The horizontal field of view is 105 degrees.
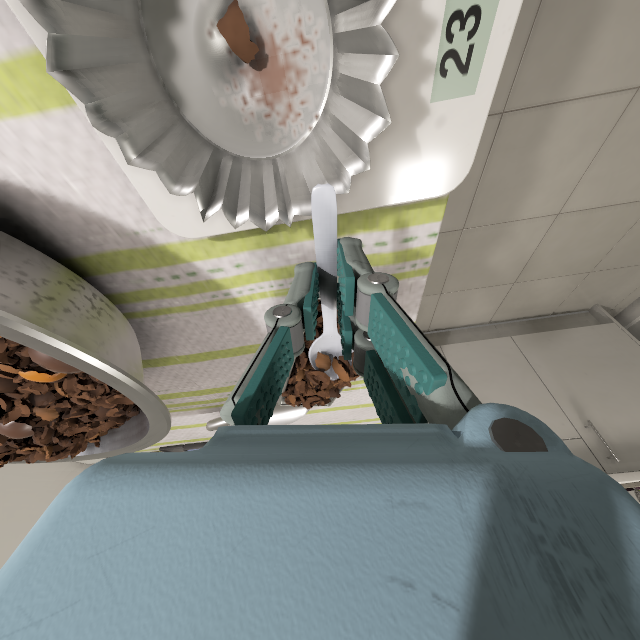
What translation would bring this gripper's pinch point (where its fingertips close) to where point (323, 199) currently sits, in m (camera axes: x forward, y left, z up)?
(-0.016, 0.003, 0.040)

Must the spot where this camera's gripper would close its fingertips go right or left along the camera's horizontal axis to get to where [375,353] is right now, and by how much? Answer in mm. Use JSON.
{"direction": "right", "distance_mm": 17}

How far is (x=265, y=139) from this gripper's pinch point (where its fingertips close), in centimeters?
9.6

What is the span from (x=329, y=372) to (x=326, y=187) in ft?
0.47

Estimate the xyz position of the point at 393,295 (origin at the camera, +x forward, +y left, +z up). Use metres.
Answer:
(0.085, -0.026, 0.009)

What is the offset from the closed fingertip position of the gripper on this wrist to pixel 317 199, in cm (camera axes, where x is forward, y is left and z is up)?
(-1.6, 0.5, 4.0)

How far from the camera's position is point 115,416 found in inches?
11.10

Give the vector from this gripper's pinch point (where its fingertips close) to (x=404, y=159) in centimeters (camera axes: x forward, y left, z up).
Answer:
(2.4, -4.9, 8.6)

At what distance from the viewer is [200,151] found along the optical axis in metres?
0.14

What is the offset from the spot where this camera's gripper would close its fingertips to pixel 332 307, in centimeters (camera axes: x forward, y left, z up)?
(2.4, -0.4, -0.8)

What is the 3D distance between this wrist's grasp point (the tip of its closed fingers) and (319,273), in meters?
0.01

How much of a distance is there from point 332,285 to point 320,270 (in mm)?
12

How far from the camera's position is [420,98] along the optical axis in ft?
0.43

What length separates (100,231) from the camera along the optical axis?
7.66 inches

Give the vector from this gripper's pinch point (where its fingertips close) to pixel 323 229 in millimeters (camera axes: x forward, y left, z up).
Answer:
(-7, 2, 30)

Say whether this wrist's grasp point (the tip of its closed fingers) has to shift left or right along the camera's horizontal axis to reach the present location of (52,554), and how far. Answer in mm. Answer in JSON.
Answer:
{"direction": "left", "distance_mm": 35}

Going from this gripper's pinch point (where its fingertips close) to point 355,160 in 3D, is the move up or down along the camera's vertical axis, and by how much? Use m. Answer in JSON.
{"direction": "up", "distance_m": 0.067}

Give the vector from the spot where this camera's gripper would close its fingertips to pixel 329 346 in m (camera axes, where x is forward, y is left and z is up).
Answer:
(0.063, -0.003, -0.037)

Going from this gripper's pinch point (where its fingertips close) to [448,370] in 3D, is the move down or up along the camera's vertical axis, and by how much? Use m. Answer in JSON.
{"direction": "down", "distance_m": 0.027}
